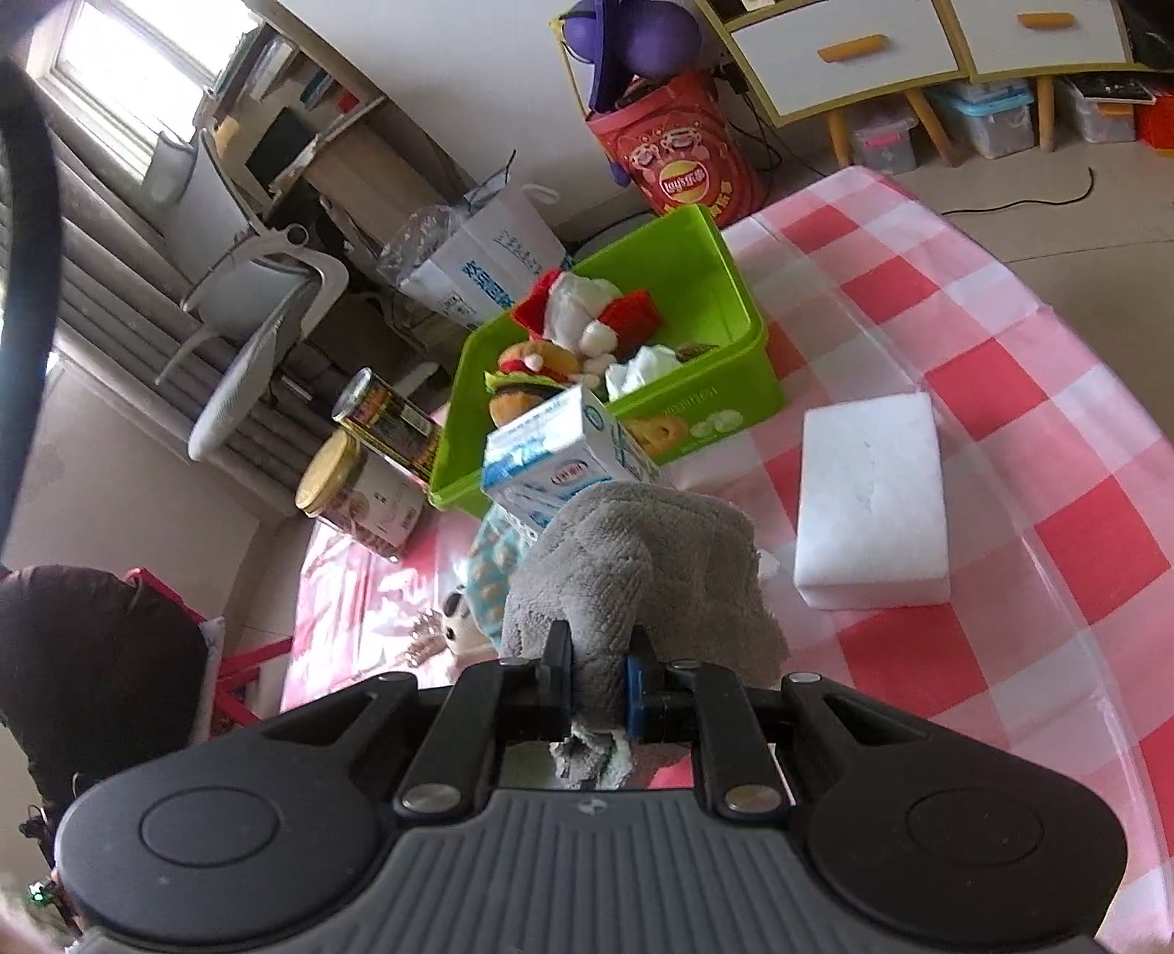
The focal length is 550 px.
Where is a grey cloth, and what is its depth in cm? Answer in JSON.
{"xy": [666, 561], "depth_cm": 13.3}
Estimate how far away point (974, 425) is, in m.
0.229
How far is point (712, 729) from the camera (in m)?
0.072
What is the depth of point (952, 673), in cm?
18.5
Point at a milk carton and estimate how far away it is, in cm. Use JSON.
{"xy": [569, 445], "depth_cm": 24.4}
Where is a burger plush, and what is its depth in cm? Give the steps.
Pixel: (532, 372)
Opposite edges: (491, 395), (568, 351)
Span in the image = √((568 - 491)² + (395 - 351)²) = 89 px
Real span ≈ 6.4 cm
Distance from the camera = focal length × real span / span in the image = 550 × 6.4 / 89 = 39.6 cm
